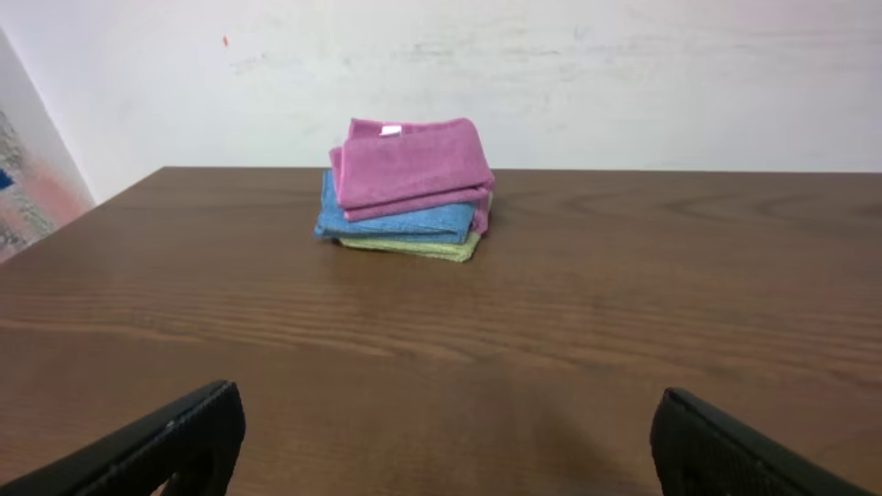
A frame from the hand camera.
The cloth seen at column 436, row 225 lies ahead of the gripper tips, along the gripper axis, by 307 millimetres.
The arm's lateral step to align the jaws with the cloth seen at column 436, row 225 is 7 millimetres left.
